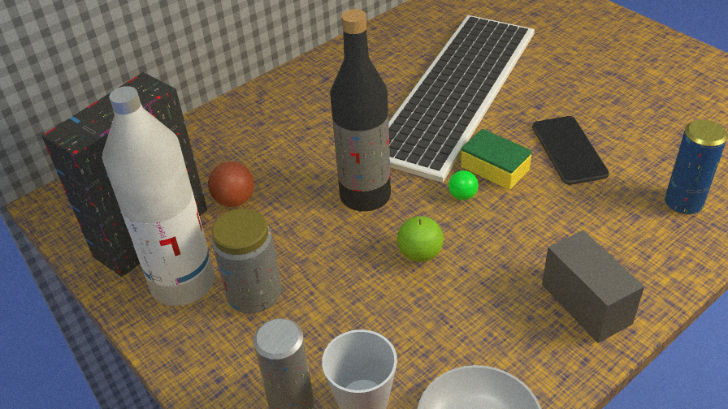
Q1. The sponge at <496, 158> is how far from the camera, in centimetres? A rough figure will do.
A1. 118 cm

Q2. What's the camera depth reading for the ball at <231, 183>, in centimetres? A rough figure will do.
A2. 114 cm

Q3. Estimate the distance that separates the jar at <246, 260> and the phone at <569, 150>. Answer in centimetres. A rough figure will do.
A3. 55 cm

Q4. i need the depth for the spot at <463, 131>
Answer in centimetres. A rough figure will do.
A4. 126 cm

Q5. I wonder if the phone at <569, 150> is further away from the camera than the jar at <246, 260>. Yes or no?
A5. yes

